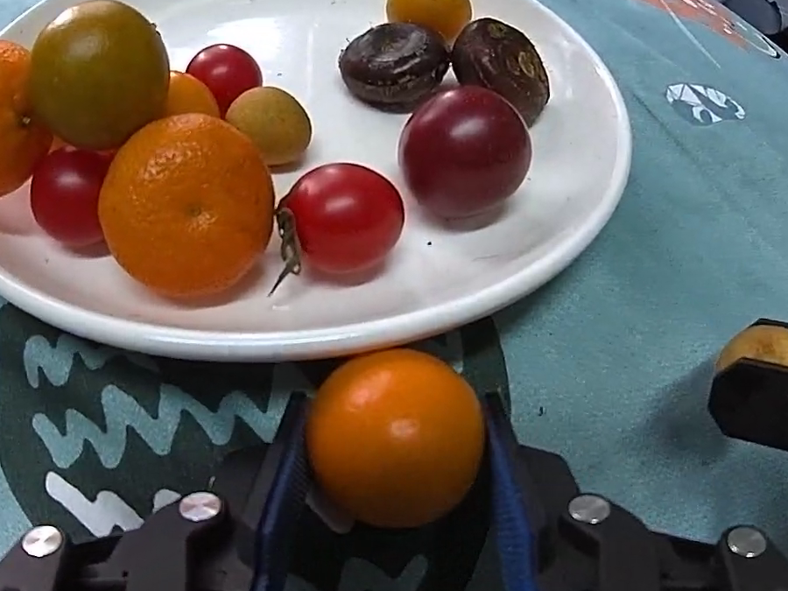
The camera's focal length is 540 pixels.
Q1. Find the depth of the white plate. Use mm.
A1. 252 mm

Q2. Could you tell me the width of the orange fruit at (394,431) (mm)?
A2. 36 mm

